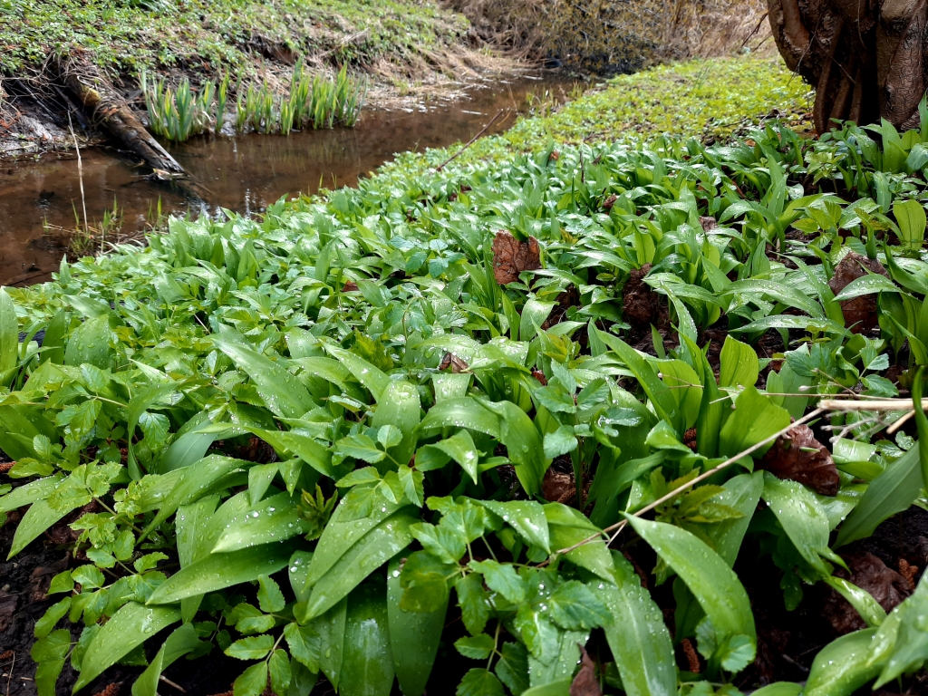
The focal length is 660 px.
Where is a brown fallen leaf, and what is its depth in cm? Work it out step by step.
Position in the image: (802, 461)
Opposite edges: (773, 443), (840, 484)
Size in pixels = sqrt((840 - 773)^2 + (484 - 443)^2) = 79 px
Physical size: about 7.1 cm
Distance from the camera = focal length * physical size / size in pixels = 660 * 7.1 / 79 = 59.3 cm
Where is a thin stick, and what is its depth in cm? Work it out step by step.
Position in the image: (690, 484)
Opposite edges: (542, 565), (823, 411)
Size in pixels = sqrt((823 - 542)^2 + (565 - 411)^2) = 320 px
Physical size: about 26.8 cm
Distance from the camera = focal length * physical size / size in pixels = 660 * 26.8 / 320 = 55.3 cm
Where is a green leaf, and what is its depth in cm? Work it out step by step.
Position in the image: (223, 573)
Opposite edges: (149, 598), (292, 548)
Size in pixels = sqrt((292 - 149)^2 + (598 - 548)^2) = 151 px
Physical size: about 13.6 cm
Distance from the camera = focal length * physical size / size in pixels = 660 * 13.6 / 151 = 59.4 cm
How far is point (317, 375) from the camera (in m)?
0.79
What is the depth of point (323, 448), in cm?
64.8
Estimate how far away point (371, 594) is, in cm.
59.2
